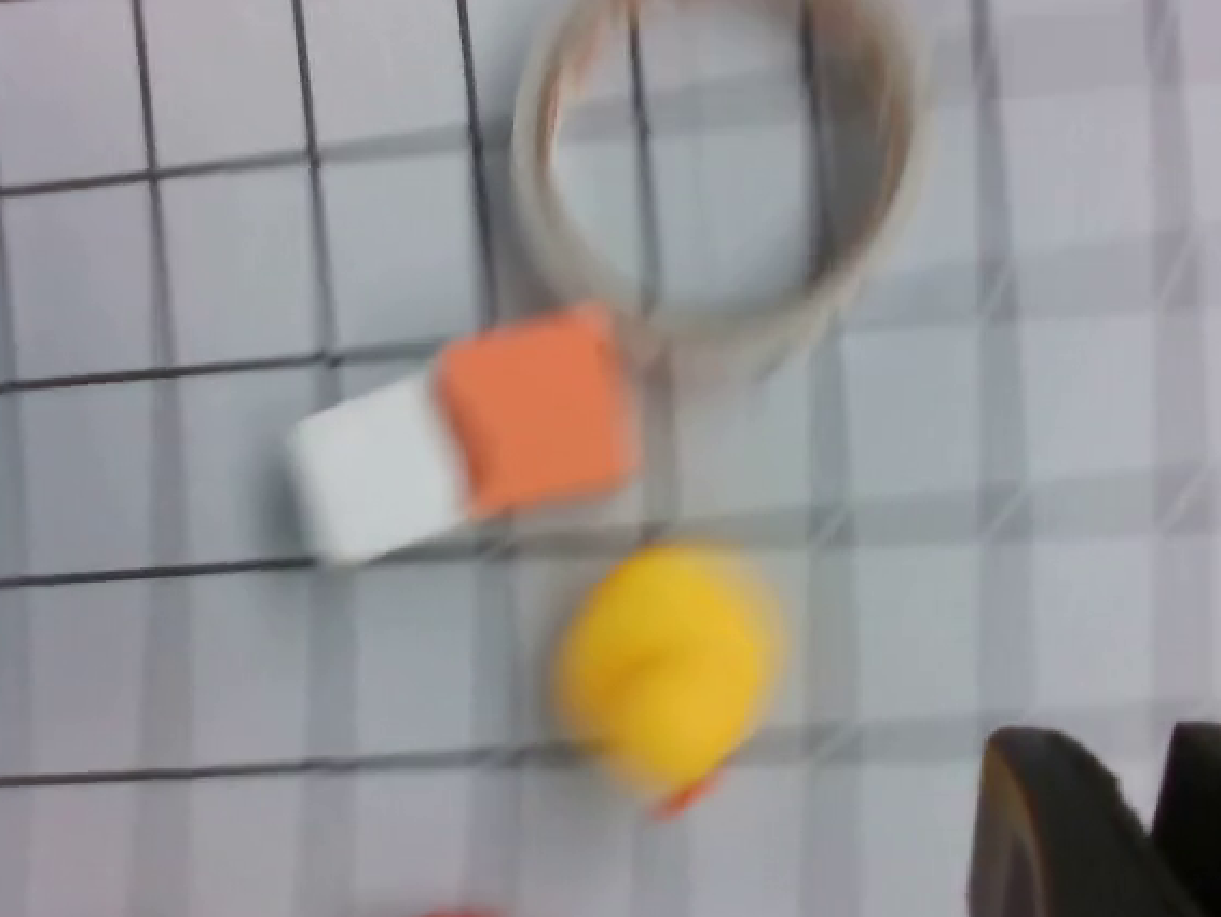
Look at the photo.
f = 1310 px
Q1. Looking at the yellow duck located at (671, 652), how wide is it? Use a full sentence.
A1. To grasp the yellow duck located at (671, 652), the gripper must open about 0.047 meters.

